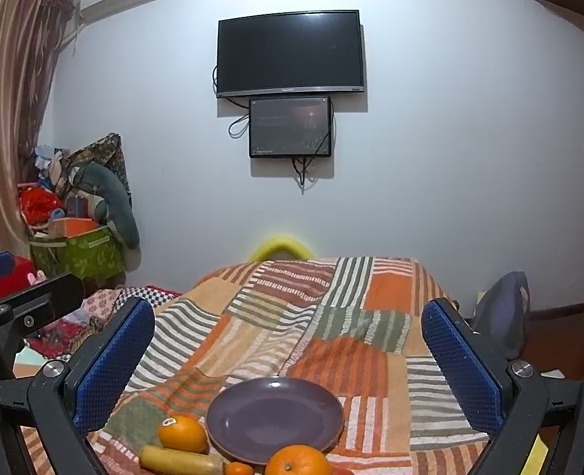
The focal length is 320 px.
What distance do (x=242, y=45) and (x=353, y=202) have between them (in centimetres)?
96.2

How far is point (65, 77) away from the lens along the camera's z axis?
158.4 cm

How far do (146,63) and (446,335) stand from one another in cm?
195.8

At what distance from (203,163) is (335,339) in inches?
50.16

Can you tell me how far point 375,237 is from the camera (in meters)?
1.55

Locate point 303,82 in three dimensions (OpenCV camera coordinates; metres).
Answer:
(0.054, -0.719, 1.354)

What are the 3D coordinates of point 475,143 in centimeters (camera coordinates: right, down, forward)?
(93.2, -45.9, 136.5)

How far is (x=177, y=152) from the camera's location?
5.237 feet

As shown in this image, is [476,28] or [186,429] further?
[476,28]

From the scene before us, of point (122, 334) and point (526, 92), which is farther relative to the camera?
point (526, 92)

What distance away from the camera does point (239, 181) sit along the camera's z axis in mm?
1586

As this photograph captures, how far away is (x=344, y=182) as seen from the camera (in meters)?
1.51

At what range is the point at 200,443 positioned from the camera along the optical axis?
32.4cm

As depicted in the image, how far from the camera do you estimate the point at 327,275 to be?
85.9cm

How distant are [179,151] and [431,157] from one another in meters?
1.31

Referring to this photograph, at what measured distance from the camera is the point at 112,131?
5.314 ft

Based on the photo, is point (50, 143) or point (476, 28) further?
point (50, 143)
